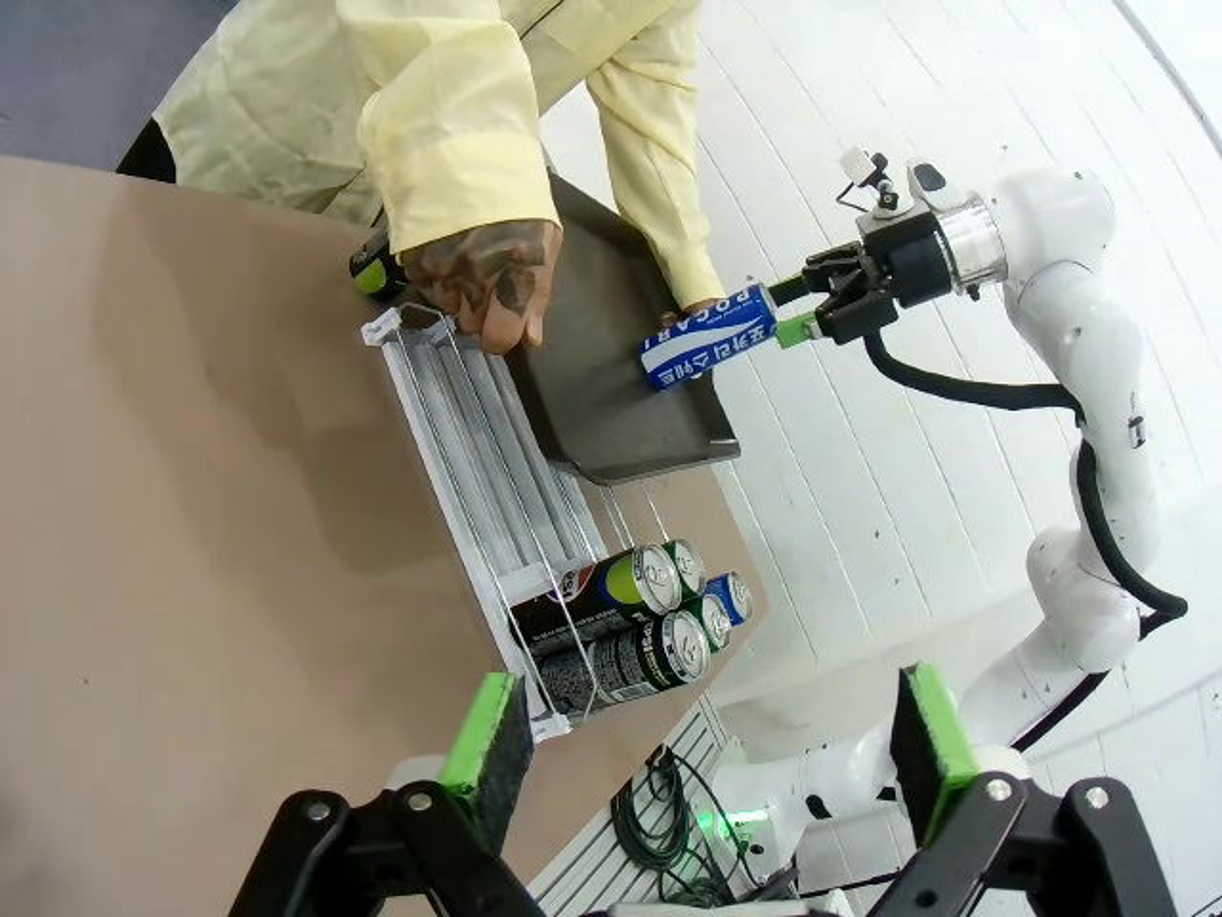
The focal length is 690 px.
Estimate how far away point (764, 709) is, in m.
2.060
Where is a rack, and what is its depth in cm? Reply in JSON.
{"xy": [520, 516], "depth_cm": 63.9}
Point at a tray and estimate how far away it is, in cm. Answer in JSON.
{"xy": [600, 421], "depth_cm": 53.7}
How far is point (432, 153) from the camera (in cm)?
36.2
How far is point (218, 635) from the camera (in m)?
0.348
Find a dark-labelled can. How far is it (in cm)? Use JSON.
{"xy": [625, 591], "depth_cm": 49.4}
